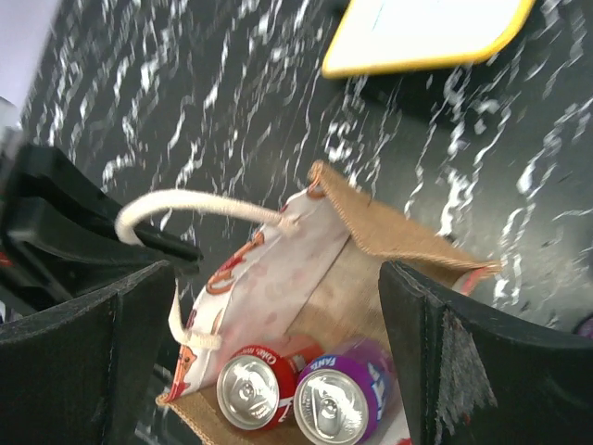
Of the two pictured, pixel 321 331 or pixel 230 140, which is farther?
pixel 230 140

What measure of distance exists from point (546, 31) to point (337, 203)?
28.1 cm

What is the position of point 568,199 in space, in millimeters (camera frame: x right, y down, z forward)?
(234, -23, 310)

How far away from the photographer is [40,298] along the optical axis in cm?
20.0

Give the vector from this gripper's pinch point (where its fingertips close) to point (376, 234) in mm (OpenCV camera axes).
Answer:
(63, -11, 102)

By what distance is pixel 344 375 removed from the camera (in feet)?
0.836

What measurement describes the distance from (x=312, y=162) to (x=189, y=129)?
0.600ft

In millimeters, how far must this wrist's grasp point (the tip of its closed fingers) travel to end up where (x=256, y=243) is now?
109

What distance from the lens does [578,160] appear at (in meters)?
0.311

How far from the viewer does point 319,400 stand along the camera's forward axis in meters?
0.256

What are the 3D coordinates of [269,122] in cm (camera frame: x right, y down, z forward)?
(-3.3, -12.2, 43.2)

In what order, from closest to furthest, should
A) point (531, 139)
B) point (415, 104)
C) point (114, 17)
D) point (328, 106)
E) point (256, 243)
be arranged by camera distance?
point (256, 243), point (531, 139), point (415, 104), point (328, 106), point (114, 17)

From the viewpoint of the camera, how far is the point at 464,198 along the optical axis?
1.122ft

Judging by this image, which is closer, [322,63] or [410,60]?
[410,60]

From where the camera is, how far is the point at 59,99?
587 mm

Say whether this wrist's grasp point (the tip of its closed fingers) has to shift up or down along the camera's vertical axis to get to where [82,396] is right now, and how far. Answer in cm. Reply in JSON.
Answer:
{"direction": "down", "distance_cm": 2.2}

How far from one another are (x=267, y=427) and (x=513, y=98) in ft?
1.169

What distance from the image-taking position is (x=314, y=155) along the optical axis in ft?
1.327

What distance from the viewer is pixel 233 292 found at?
28.7cm

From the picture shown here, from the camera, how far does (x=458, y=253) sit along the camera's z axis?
12.95 inches

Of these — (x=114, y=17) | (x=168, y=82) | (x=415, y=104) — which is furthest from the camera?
(x=114, y=17)

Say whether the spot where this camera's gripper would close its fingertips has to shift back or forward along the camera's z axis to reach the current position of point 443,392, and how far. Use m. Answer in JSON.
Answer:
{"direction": "back", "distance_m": 0.059}

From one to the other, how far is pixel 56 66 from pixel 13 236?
58.5 centimetres

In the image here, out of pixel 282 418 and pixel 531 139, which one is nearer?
pixel 282 418

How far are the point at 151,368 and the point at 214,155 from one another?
363mm

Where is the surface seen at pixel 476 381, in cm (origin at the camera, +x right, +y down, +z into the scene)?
(3.7, 3.2, 7.5)

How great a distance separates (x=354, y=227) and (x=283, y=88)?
0.868 ft
